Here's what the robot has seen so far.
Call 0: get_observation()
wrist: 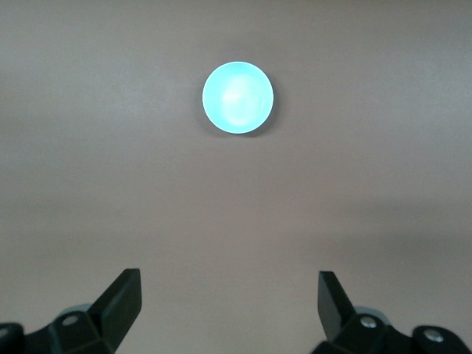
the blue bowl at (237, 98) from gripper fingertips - 425 millimeters.
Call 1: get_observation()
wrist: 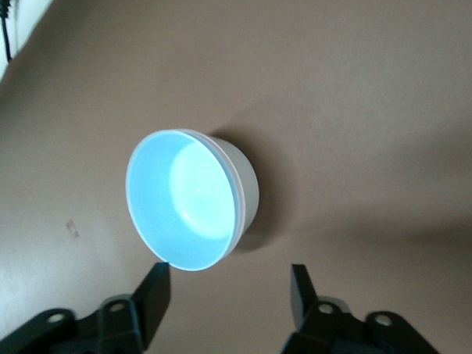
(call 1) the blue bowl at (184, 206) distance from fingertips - 162 millimeters.
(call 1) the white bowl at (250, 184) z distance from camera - 253 millimeters.
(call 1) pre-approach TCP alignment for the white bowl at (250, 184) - 10 millimeters right, then 36 millimeters up.
